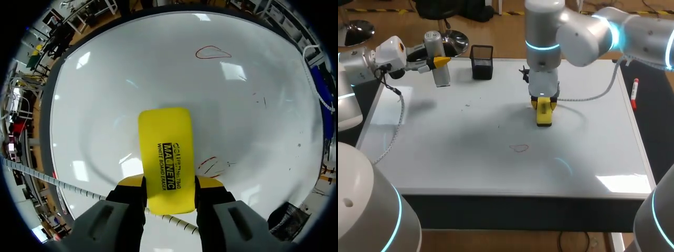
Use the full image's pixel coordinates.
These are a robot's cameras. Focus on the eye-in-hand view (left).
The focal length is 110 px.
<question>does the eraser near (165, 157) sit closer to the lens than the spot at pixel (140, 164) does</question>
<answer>Yes</answer>
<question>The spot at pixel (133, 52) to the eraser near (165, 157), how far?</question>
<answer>That's roughly 16.5 centimetres.</answer>
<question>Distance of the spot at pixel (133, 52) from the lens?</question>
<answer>Roughly 14.0 centimetres.</answer>
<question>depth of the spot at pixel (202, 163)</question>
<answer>Looks like 12.1 centimetres.</answer>
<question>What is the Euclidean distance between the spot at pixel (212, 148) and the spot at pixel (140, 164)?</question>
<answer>Close to 8.8 centimetres.</answer>
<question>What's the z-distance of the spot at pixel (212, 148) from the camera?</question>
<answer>It's 12.2 centimetres away.</answer>
